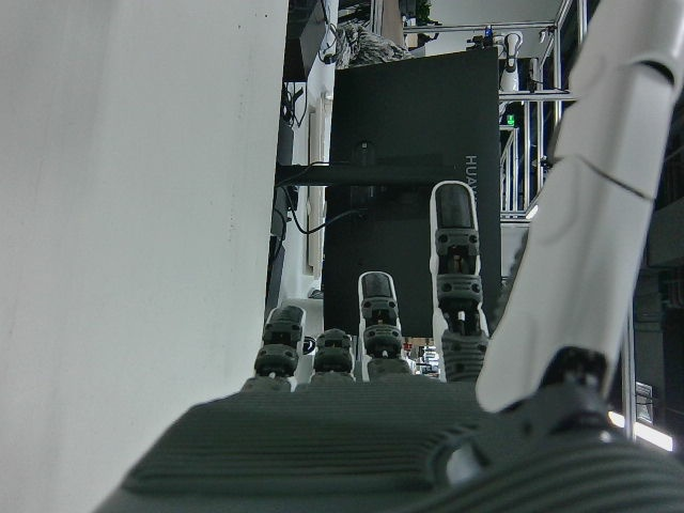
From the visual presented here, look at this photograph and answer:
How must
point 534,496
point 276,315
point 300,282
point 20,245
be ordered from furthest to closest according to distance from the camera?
1. point 300,282
2. point 20,245
3. point 276,315
4. point 534,496

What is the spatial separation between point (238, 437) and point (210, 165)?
17.57 inches

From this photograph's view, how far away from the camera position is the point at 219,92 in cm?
51.8

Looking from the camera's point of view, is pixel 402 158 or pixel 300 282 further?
pixel 300 282

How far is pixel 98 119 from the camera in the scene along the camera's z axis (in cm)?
33.6

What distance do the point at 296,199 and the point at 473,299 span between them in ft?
2.840

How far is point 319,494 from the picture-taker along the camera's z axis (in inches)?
3.10

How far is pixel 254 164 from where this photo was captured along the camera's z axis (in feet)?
2.041

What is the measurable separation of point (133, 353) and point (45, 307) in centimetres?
9.9

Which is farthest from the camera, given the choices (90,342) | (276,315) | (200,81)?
(200,81)

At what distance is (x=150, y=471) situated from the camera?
8.7 cm

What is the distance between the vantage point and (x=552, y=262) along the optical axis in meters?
0.086

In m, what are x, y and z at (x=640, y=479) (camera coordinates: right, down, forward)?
(0.040, 0.030, 0.067)

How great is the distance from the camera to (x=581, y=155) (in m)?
0.087

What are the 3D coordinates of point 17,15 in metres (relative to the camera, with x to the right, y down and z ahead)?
(-0.178, -0.134, 0.268)

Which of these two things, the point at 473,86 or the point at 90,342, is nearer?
the point at 90,342

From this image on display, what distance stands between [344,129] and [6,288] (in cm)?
75.8

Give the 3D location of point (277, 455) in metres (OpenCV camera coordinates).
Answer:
(-0.011, 0.034, 0.086)

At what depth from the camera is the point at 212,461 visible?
0.283 ft

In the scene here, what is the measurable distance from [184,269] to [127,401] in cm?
12.8

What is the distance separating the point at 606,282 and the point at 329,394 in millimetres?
58

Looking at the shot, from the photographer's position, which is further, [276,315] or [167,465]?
[276,315]

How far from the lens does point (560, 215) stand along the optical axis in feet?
0.286
